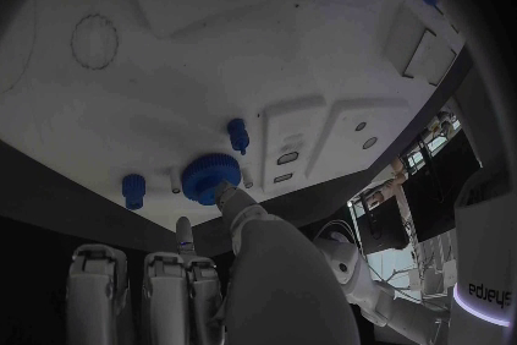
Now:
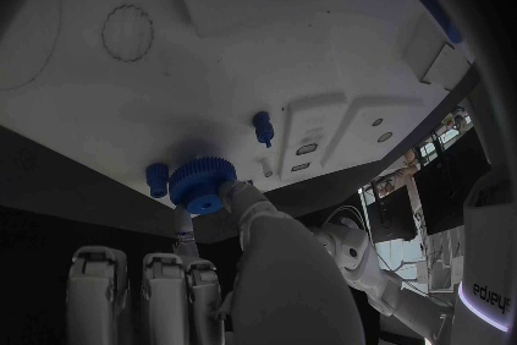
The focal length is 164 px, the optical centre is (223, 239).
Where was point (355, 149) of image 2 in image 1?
[339, 158]
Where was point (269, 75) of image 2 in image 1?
[240, 78]
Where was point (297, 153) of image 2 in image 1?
[278, 163]
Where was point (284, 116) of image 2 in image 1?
[260, 123]
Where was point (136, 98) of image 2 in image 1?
[107, 106]
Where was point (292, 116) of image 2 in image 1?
[269, 123]
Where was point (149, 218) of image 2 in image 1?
[132, 233]
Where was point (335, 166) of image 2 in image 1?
[320, 177]
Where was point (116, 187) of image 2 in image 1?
[95, 199]
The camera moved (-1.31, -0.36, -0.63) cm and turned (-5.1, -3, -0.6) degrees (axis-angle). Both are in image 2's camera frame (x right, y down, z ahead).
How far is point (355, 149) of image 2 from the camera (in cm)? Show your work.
In image 1: (339, 158)
Lens distortion: too large to triangulate
Depth ~ 16.8 cm
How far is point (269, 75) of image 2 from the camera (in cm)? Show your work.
In image 1: (240, 78)
Lens distortion: too large to triangulate
Depth ~ 7.9 cm
